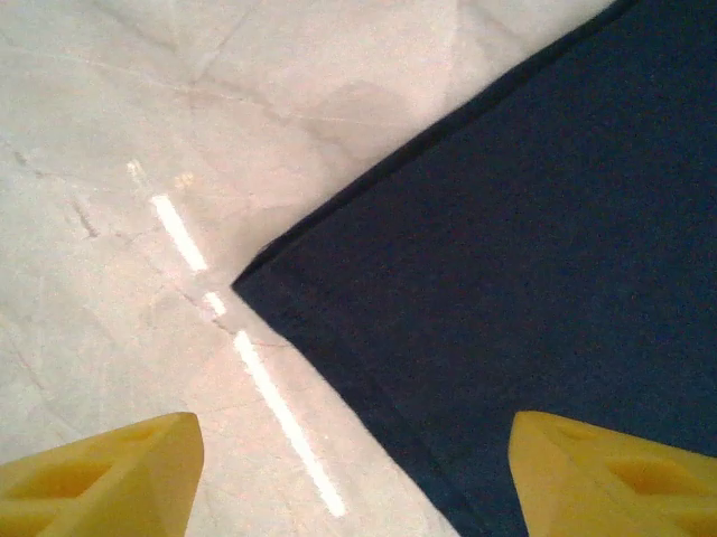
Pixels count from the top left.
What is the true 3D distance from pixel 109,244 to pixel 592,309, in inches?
It's about 5.8 in.

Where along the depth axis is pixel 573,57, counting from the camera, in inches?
Roughly 4.5 in from the viewpoint.

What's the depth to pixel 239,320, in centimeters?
That's 13.7 cm.

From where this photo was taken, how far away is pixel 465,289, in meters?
Somewhere near 0.132 m.

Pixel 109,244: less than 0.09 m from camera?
no

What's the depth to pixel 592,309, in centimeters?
13.4 cm.

